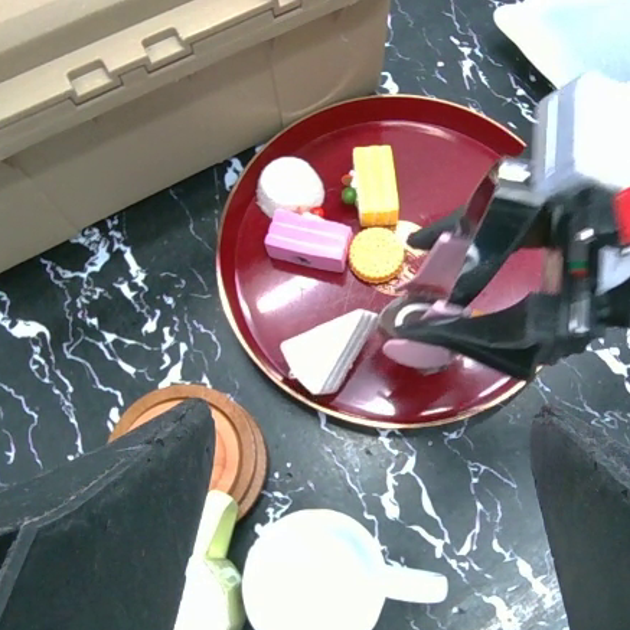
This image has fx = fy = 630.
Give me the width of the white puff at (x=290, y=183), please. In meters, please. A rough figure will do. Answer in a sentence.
From the image, the width of the white puff at (x=290, y=183) is estimated at 0.05 meters.
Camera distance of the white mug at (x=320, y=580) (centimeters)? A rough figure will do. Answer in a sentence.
From the viewpoint of this photo, the white mug at (x=320, y=580) is 38 centimeters away.
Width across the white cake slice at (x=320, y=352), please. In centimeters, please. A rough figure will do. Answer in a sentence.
The true width of the white cake slice at (x=320, y=352) is 4 centimeters.
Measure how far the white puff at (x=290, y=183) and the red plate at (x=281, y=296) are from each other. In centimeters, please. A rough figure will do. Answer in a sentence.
The white puff at (x=290, y=183) and the red plate at (x=281, y=296) sit about 10 centimeters from each other.
